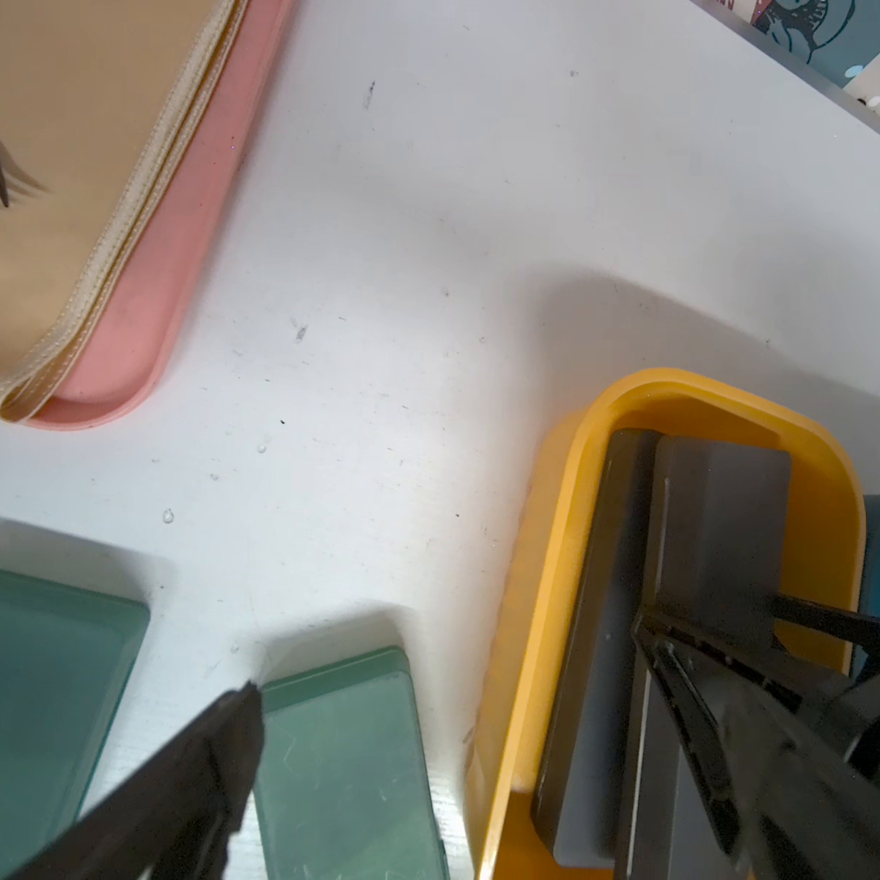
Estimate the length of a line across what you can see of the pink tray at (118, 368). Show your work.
Actual span ≈ 18.0 cm
Edges: (78, 429), (276, 52)
Span in the image = sqrt((276 - 78)^2 + (429 - 52)^2) = 426 px
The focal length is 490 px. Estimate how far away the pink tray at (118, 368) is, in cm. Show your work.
Depth = focal length * actual span / span in the image = 490 * 18.0 / 426 = 20.7 cm
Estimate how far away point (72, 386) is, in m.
0.199
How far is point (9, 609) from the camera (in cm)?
17.6
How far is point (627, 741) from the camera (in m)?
0.201
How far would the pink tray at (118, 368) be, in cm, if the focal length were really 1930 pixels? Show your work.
Depth = focal length * actual span / span in the image = 1930 * 18.0 / 426 = 81.5 cm
